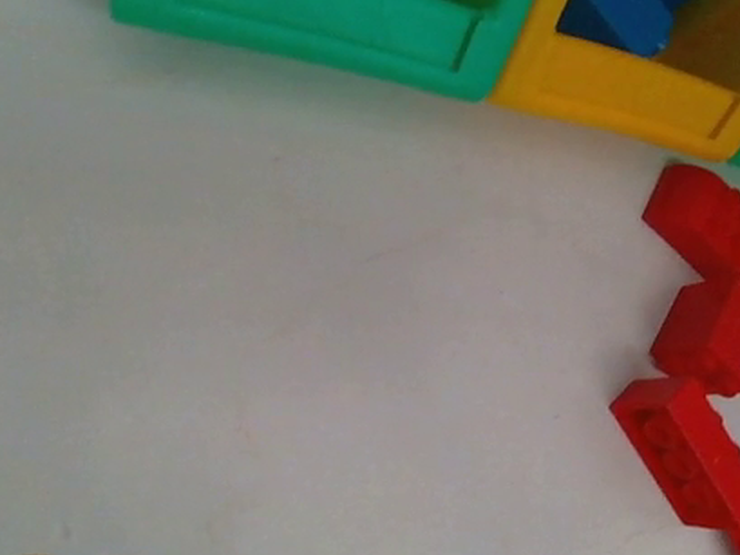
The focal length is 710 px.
Prompt: Is the point at column 532, row 221 located more distant from the camera compared to the white desk located at column 232, row 348? (yes/no)
Response: Yes.

Prompt: How far away from the viewer does the point at column 717, row 94 sit?
Response: About 27.3 centimetres.

Prompt: What's the range from the camera to the point at column 708, row 141?
Response: About 28.3 centimetres.

Prompt: In terms of distance from the camera, does the point at column 151, row 510 exceed the point at column 541, row 201? (yes/no)
Response: No.

